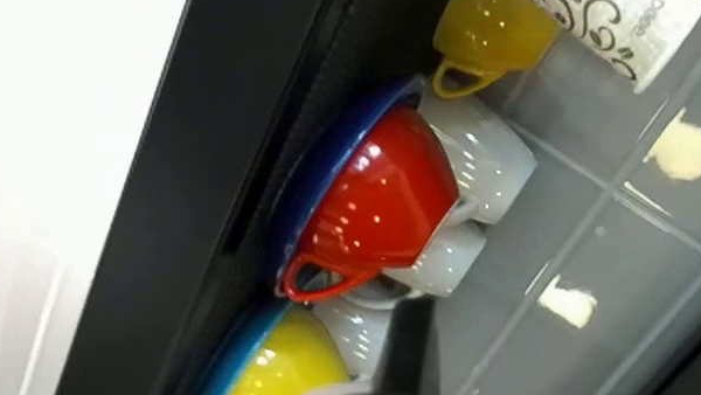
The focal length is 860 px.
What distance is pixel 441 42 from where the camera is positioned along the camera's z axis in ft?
1.779

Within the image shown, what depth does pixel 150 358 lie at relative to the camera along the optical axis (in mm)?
439

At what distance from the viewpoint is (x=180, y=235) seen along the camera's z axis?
39.2 centimetres

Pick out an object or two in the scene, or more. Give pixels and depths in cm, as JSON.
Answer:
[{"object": "yellow cup", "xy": [493, 25], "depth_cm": 52.9}, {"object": "red cup", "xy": [379, 199], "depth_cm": 41.3}]

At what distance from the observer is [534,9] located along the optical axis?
0.523 m

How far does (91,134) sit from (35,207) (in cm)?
11.7

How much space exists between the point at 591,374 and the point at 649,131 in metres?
0.247

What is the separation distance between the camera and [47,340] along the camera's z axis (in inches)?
39.19

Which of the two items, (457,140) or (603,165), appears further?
(603,165)

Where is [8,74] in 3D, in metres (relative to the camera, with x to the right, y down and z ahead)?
(-0.299, -0.110, 0.845)

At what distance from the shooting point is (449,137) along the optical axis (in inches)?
23.18

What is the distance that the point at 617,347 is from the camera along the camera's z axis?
73.0 centimetres

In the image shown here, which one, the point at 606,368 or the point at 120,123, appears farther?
the point at 120,123

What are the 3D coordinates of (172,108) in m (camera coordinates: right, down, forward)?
(-0.068, -0.035, 0.360)

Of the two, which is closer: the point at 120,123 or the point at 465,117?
the point at 465,117

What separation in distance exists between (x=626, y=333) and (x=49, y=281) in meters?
0.590

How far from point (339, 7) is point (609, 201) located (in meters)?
0.406

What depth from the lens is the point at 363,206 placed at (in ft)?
1.358
